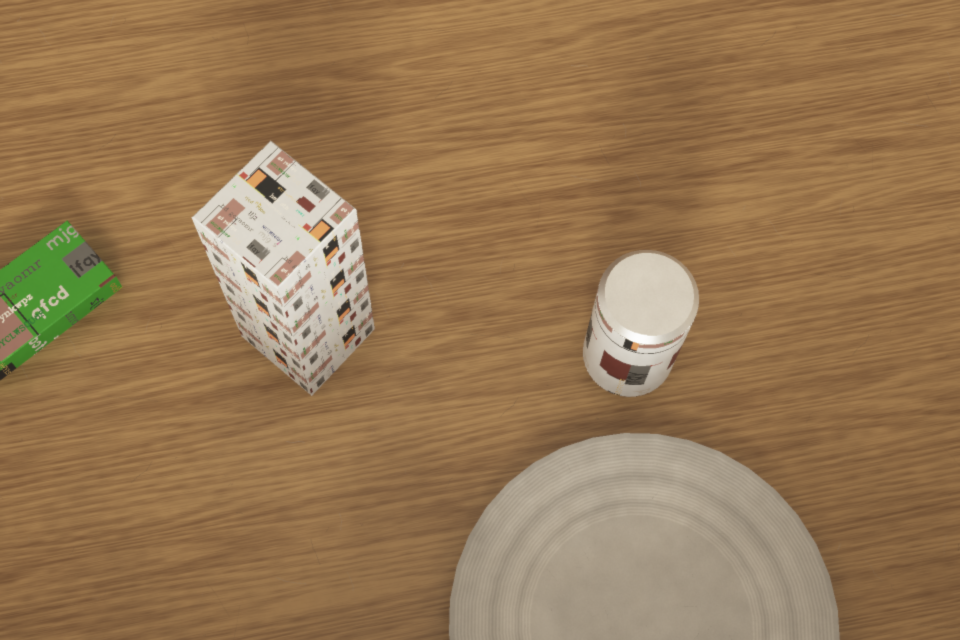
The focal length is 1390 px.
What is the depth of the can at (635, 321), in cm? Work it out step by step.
True size ≈ 6.3 cm
Edge pixels: (594, 302), (682, 343)
Size in pixels = √((682 − 594)² + (343 − 302)²) = 97 px
Distance from the camera = focal length × true size ÷ size in pixels = 1390 × 6.3 ÷ 97 = 90.3 cm
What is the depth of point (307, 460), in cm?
98.7
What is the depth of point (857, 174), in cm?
107.3
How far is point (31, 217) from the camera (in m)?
1.049
